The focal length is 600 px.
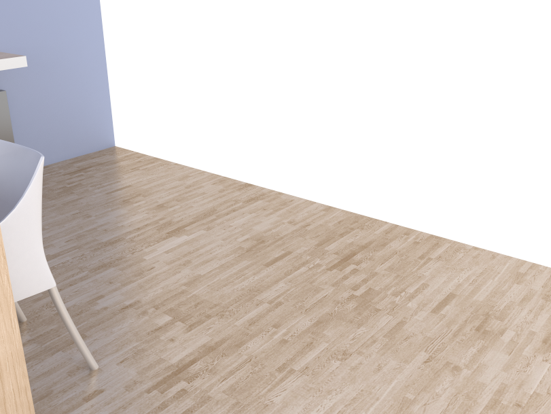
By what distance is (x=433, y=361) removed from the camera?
2.16 metres

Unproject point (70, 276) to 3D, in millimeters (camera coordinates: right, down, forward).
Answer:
(-936, 317, 2737)

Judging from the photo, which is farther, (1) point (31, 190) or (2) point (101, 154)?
(2) point (101, 154)

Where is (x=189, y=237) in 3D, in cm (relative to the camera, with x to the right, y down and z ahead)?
(-44, 16, 311)

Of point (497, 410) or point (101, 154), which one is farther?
point (101, 154)

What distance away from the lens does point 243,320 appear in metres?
2.40

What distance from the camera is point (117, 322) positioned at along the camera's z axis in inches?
94.0

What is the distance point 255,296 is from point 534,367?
109 centimetres

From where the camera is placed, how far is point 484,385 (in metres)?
2.04

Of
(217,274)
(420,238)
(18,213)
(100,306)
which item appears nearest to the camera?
(18,213)

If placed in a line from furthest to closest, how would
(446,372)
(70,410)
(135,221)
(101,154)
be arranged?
(101,154)
(135,221)
(446,372)
(70,410)

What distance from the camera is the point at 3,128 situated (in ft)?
12.6

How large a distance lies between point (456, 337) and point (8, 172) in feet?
5.64

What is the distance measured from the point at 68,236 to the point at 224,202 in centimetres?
92

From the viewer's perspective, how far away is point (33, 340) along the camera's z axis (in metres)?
2.27

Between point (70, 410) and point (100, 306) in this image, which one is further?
point (100, 306)

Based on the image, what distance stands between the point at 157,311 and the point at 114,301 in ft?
0.69

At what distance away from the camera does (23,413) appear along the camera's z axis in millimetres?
1763

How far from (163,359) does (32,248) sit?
25.1 inches

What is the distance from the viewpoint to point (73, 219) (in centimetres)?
333

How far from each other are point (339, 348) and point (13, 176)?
1302 mm

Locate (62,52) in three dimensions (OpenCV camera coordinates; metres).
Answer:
(-1.48, -1.07, 4.12)

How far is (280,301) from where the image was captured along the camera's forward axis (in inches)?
99.7
